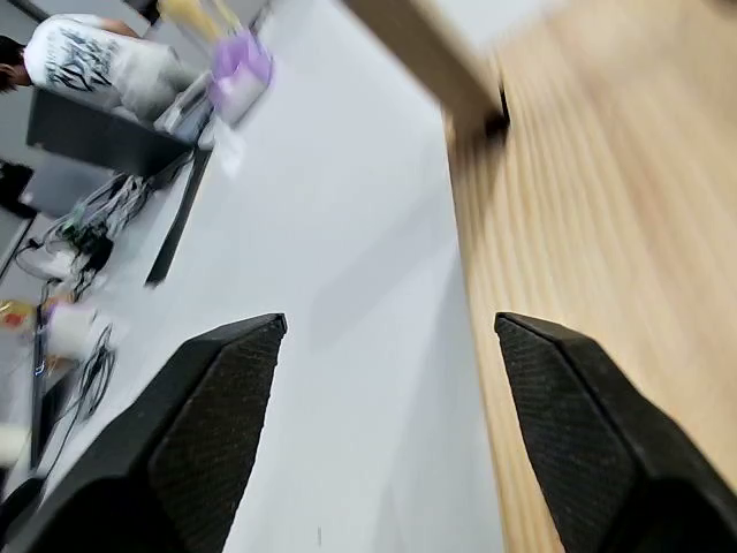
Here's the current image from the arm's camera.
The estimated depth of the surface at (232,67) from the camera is 49 centimetres.
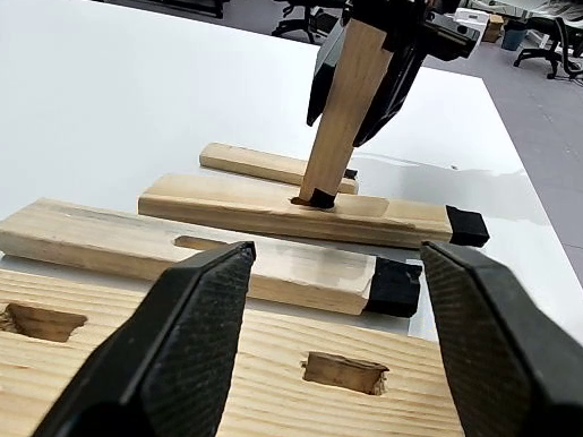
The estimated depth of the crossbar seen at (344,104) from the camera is 20 centimetres.
